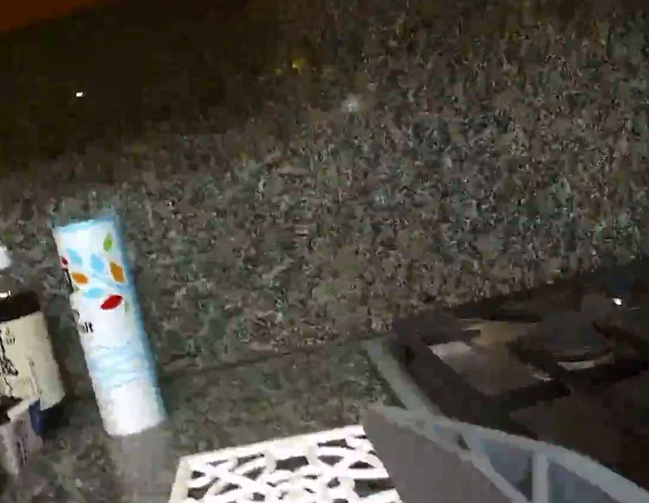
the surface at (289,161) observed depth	67 centimetres
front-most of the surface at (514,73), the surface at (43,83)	The surface at (43,83)
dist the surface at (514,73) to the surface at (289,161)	28 centimetres
